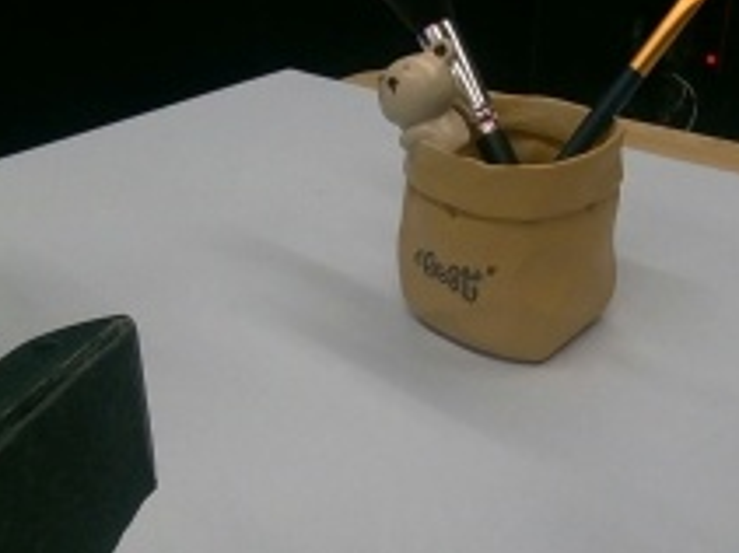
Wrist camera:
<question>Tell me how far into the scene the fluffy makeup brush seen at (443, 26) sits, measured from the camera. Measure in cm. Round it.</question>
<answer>27 centimeters</answer>
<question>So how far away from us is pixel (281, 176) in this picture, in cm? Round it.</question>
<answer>46 centimeters</answer>
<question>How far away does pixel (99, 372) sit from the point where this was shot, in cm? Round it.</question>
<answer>8 centimeters</answer>
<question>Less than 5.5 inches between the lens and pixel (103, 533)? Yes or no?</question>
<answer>Yes</answer>
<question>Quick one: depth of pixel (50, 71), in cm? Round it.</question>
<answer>122 centimeters</answer>
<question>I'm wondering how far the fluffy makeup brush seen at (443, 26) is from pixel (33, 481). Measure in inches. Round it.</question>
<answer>9 inches</answer>
